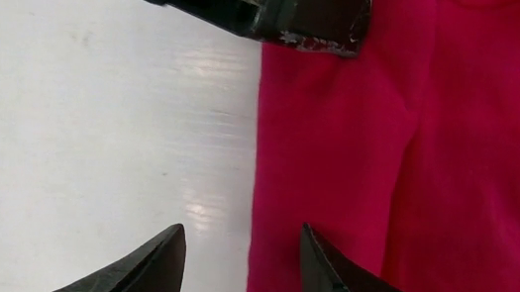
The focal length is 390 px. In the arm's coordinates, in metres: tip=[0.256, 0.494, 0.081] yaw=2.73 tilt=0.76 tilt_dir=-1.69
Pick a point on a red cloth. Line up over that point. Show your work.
Red cloth: pixel (417, 149)
Where the gripper would land: (265, 215)
Error right in the image ≈ 0.066 m
Error up in the image ≈ 0.031 m
Image right, in the arm's axes = (cos(yaw), sin(yaw)) = (cos(2.73), sin(2.73)) = (-0.916, 0.400)
Image up, in the arm's axes = (-sin(yaw), cos(yaw)) = (-0.400, -0.916)
Move = error right * image right + error up * image up = 0.066 * (-0.916, 0.400) + 0.031 * (-0.400, -0.916) = (-0.073, -0.002) m
Goal = tip + move = (0.256, 0.494) + (-0.073, -0.002) = (0.183, 0.492) m
Distance to move = sqrt((-0.073)^2 + (-0.002)^2) = 0.073 m
Lined up already (within 0.02 m)? 0.073 >= 0.02, so no
